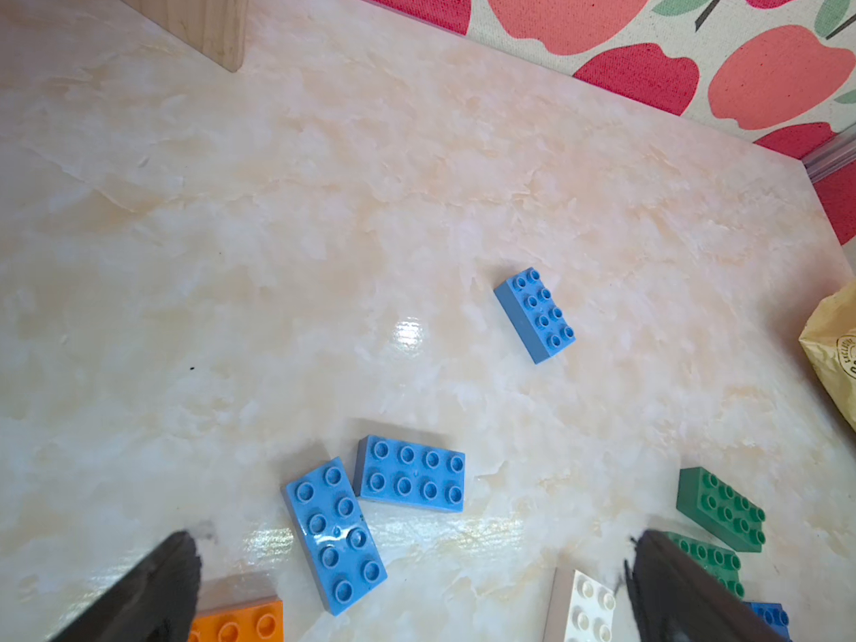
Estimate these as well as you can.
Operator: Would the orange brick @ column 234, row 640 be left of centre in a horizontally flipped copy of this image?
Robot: no
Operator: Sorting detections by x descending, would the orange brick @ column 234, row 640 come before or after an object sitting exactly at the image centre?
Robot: after
